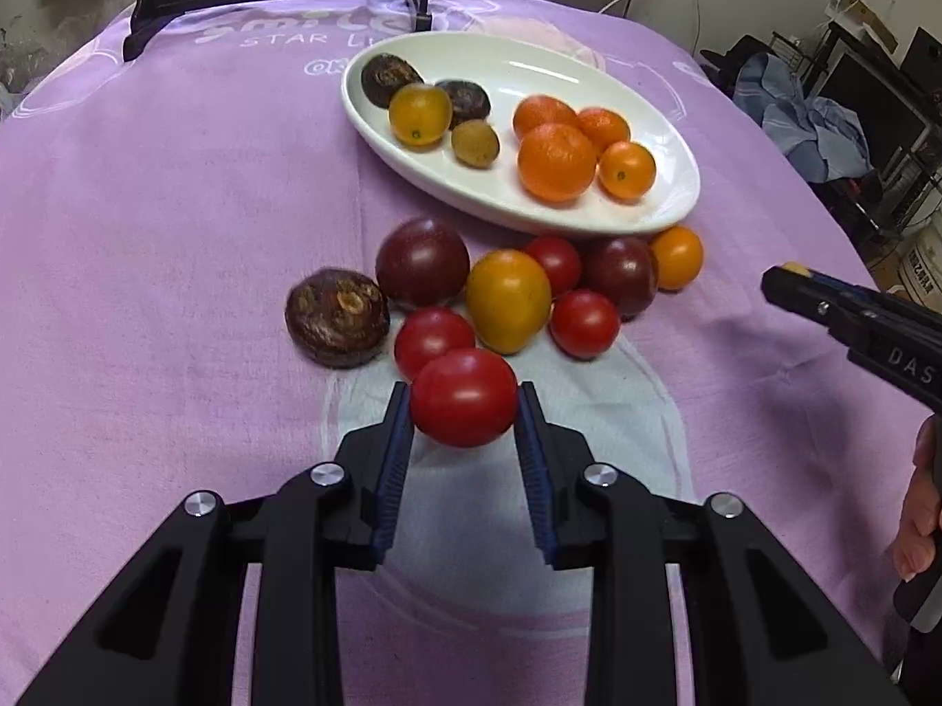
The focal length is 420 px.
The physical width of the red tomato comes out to 0.030 meters.
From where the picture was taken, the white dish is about 0.254 meters away.
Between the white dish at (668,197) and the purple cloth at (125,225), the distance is 0.338 meters.
